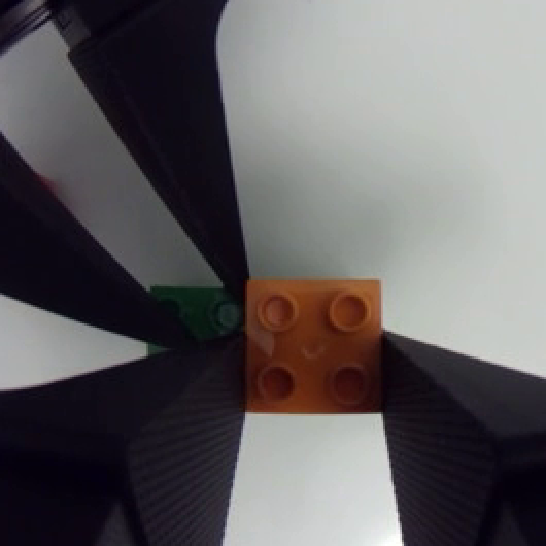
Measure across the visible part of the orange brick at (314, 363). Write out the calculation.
Actual size ≈ 3.1 cm
Edges: (314, 281), (314, 413)
Size in the image = 413 - 281 = 132 px
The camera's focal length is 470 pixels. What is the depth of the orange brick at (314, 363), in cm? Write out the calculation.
Distance = focal length * actual size / size in the image = 470 * 3.1 / 132 = 11.0 cm
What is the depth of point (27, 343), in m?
0.143
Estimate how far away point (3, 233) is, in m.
0.065
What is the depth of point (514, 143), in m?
0.165
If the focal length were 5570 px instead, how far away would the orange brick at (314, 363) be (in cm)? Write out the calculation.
Distance = focal length * actual size / size in the image = 5570 * 3.1 / 132 = 130.8 cm
